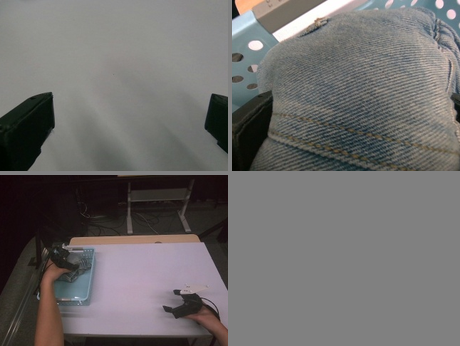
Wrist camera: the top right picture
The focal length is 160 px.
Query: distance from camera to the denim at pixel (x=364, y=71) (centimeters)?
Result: 6.3 centimeters
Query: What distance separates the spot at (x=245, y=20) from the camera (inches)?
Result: 3.5 inches
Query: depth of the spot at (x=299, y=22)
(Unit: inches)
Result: 4.1 inches
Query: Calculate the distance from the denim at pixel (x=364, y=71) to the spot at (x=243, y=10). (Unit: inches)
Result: 10.8 inches
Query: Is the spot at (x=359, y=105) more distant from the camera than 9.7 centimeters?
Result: no
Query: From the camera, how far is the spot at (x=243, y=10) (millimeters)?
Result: 244 millimeters
